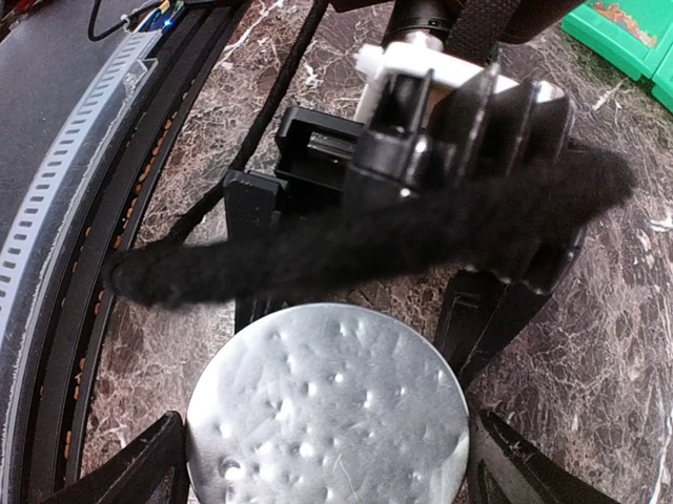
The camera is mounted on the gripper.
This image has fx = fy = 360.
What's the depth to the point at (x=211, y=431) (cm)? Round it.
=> 9
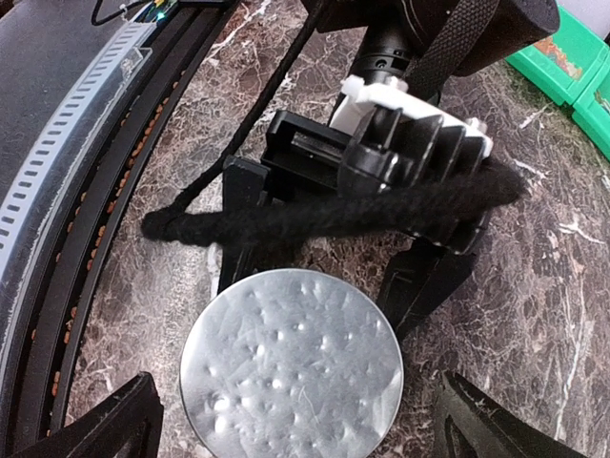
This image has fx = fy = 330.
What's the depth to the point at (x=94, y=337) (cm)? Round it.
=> 17
